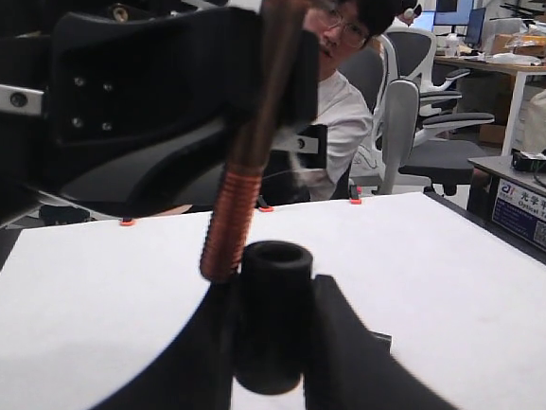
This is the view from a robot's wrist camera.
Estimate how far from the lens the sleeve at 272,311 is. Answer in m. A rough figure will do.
0.10
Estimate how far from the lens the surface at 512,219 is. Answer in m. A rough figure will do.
0.67
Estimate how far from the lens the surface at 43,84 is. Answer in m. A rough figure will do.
0.12
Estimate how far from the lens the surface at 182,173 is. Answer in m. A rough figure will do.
0.12
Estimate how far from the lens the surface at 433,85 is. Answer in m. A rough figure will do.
3.41
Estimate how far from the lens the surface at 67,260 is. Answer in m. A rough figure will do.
0.54
